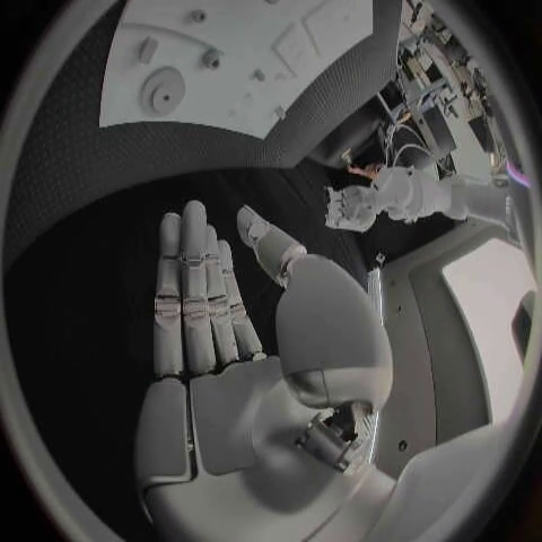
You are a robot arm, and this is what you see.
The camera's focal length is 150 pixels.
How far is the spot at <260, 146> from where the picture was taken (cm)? 42.0 cm
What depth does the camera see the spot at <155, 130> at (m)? 0.164 m
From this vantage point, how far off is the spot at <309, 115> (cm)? 39.5 cm
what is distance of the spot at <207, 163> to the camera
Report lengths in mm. 336 mm
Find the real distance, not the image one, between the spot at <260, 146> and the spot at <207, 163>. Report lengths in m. 0.182 m
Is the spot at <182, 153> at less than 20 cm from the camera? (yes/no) no
